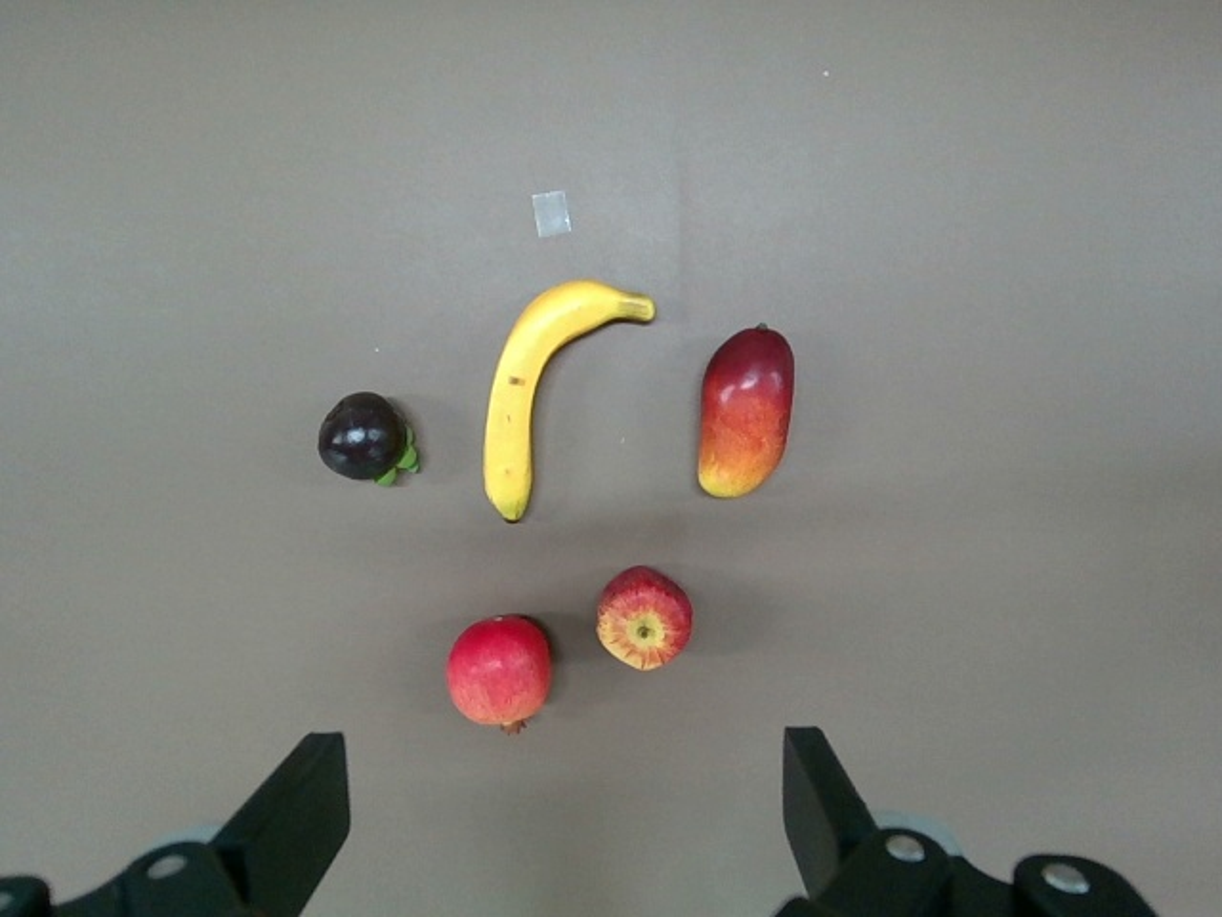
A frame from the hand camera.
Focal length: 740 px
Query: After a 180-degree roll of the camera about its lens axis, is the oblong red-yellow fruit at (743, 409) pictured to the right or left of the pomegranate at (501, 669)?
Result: left
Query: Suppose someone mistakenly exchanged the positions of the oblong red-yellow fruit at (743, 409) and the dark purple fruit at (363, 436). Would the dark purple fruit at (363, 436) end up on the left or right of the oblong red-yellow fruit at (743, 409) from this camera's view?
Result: right
